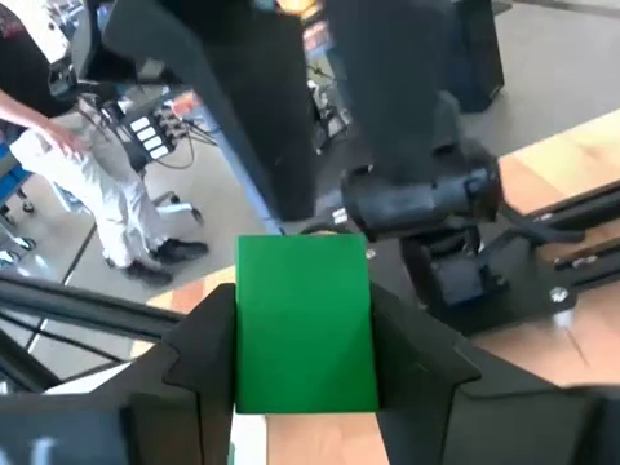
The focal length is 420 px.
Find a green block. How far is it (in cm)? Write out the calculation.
Position in the image: (306, 373)
Opposite edges: (307, 237), (307, 412)
Size in the image = 412 - 237 = 175 px
Real size ≈ 3.9 cm
Distance = focal length · real size / size in the image = 420 · 3.9 / 175 = 9.4 cm
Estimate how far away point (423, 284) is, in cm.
31.4
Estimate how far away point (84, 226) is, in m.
2.97
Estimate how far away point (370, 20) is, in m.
0.08
